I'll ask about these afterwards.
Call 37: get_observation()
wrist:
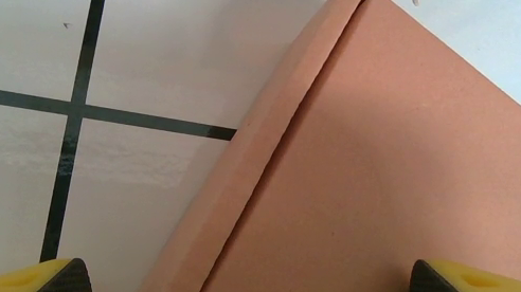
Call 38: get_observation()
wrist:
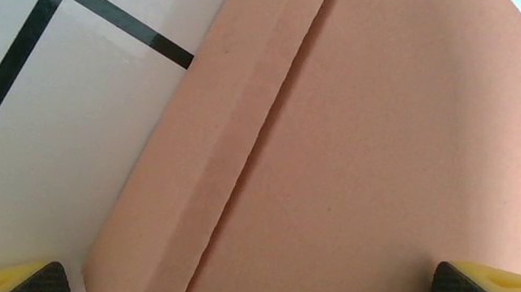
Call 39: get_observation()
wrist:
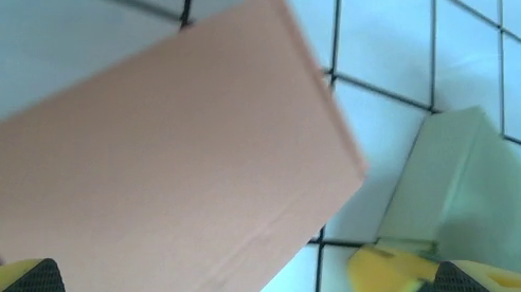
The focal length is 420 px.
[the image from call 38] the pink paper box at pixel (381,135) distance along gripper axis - 7 millimeters
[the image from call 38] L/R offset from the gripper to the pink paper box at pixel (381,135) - right: 27 millimeters
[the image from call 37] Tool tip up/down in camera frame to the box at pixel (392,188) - up
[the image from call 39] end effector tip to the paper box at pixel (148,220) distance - 65 millimeters
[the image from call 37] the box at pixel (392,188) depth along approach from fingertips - 12 millimeters
